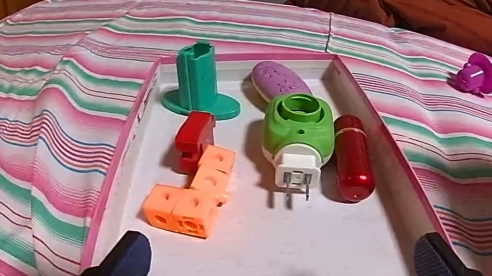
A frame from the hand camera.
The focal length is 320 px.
Suppose the picture is mirrored top-to-bottom. Is the red block near (196, 133) then to the left or right of the dark red cylinder near (355, 175)? Answer: Left.
If a spotlight sweeping sideways lit the dark red cylinder near (355, 175) first and then the red block near (196, 133), which way was it moving, right or left? Answer: Left.
If detections are sorted by top-left-origin y in ascending order, which comes first, the dark red cylinder near (355, 175) or the red block near (196, 133)? Answer: The red block.
